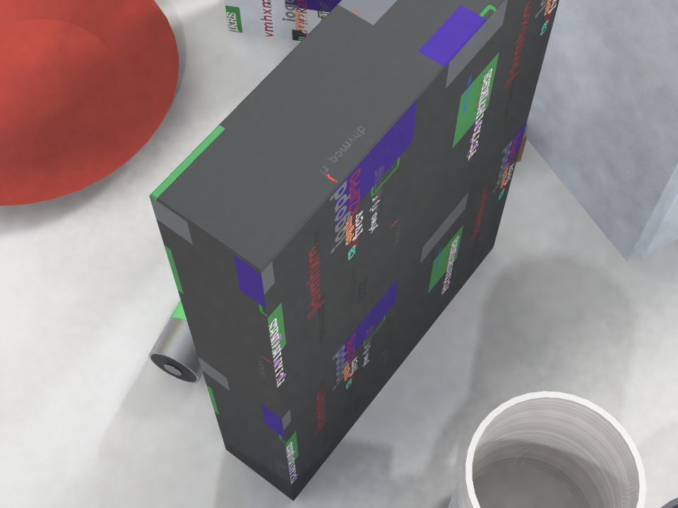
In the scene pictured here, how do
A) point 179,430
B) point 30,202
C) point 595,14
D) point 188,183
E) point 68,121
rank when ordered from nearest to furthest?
point 188,183
point 595,14
point 179,430
point 30,202
point 68,121

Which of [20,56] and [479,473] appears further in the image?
[20,56]

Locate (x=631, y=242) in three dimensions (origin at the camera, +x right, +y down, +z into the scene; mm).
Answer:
(179, -7, 656)

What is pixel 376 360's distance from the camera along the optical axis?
0.574 m

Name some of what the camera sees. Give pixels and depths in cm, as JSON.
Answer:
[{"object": "box", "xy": [346, 213], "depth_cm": 39.1}]

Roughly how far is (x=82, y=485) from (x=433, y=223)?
0.258 metres

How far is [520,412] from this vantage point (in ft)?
1.715

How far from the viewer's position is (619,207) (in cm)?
64.8

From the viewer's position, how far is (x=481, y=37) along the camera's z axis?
40.8 cm

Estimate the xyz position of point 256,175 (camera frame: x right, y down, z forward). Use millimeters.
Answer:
(-28, -27, 369)

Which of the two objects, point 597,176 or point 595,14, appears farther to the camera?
point 597,176

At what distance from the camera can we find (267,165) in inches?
14.59

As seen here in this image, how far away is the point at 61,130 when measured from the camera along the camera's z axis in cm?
71.4

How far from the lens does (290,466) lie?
54.4 cm

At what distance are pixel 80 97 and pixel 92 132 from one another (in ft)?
0.105

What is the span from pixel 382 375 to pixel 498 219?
0.118 metres

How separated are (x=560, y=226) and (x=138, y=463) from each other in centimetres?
30.0

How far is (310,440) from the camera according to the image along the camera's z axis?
0.550 m
